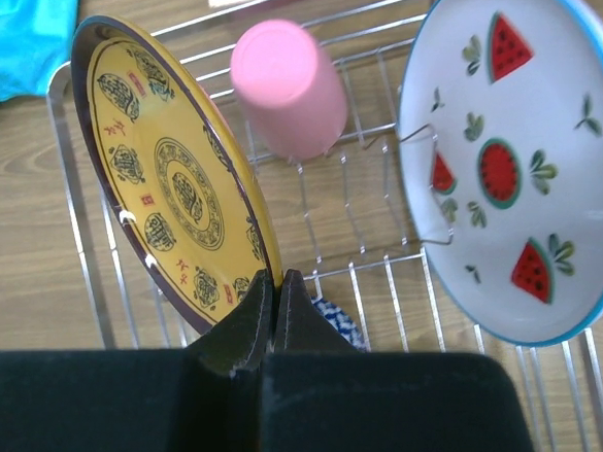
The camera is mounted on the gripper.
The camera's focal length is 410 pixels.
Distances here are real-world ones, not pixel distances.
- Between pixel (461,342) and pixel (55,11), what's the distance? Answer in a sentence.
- The distance of pixel (461,342) from pixel (55,11) is about 19.0 inches.
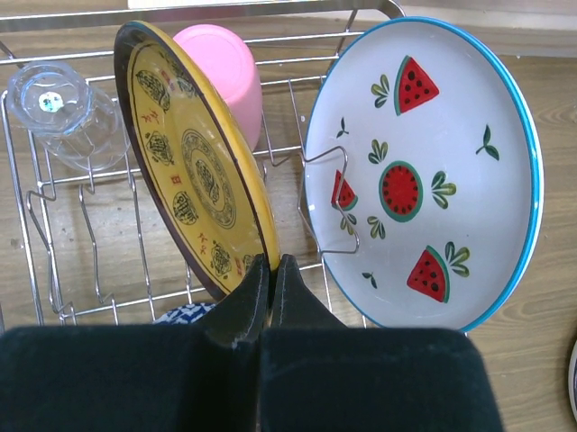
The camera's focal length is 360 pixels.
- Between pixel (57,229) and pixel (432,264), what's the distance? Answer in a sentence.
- The distance of pixel (57,229) from pixel (432,264) is about 12.1 inches.
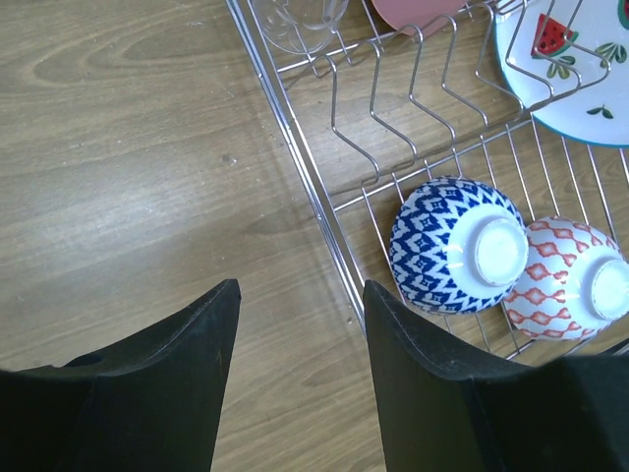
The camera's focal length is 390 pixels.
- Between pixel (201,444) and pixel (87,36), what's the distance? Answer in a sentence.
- The distance of pixel (201,444) from pixel (87,36) is about 11.2 inches.
